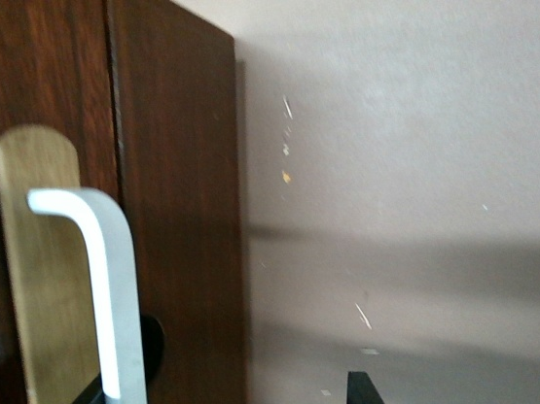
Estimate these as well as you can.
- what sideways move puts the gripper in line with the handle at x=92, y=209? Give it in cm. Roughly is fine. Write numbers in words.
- left four centimetres
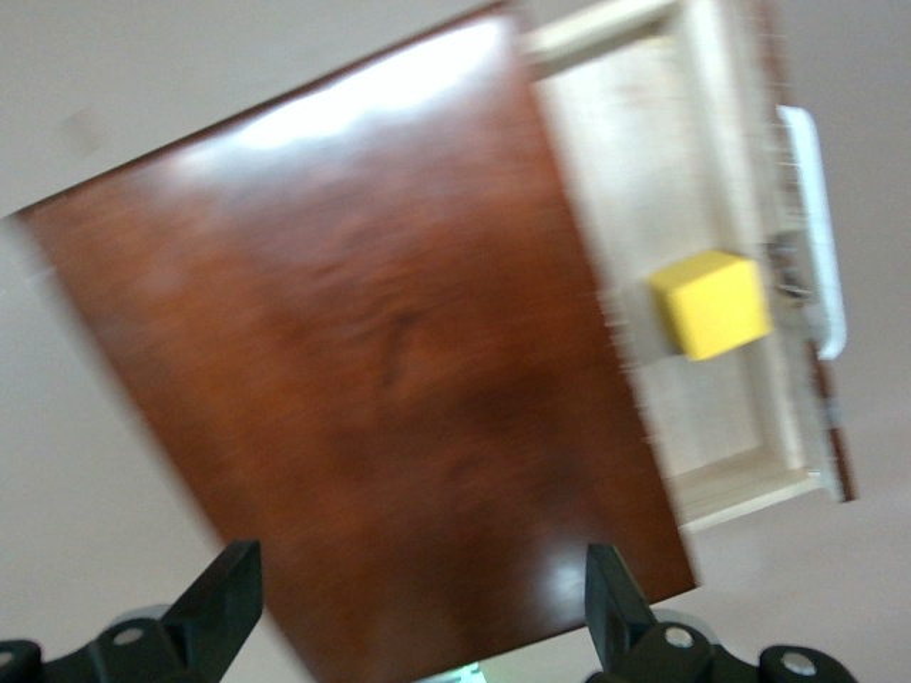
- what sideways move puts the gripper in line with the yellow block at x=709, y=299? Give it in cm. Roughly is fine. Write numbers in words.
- right sixteen centimetres
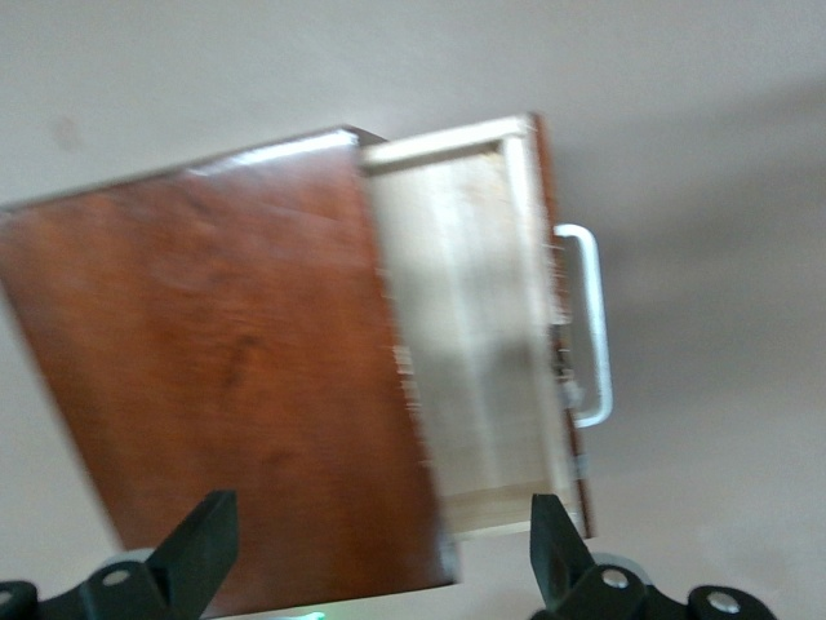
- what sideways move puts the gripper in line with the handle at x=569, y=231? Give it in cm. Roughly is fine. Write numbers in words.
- right fourteen centimetres
